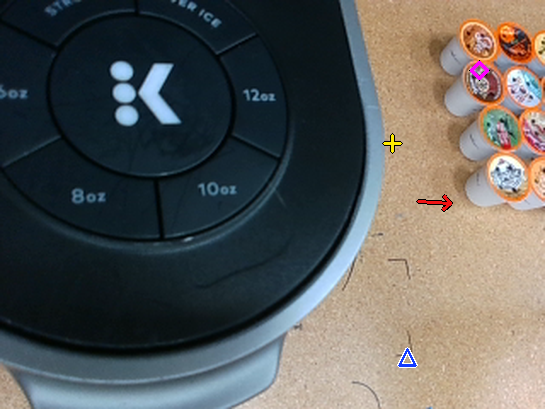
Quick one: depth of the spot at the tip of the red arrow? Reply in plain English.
Close to 20.5 in.
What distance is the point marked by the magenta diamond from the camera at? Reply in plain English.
20.6 in or so.
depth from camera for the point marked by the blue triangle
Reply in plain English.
I'd estimate 18.0 in.
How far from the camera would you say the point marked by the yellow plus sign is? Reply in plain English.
The point marked by the yellow plus sign sits about 20.3 in away.
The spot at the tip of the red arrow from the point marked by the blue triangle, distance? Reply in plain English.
6.2 in or so.
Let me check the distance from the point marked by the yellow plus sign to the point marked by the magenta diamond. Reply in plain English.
Somewhere around 4.5 in.
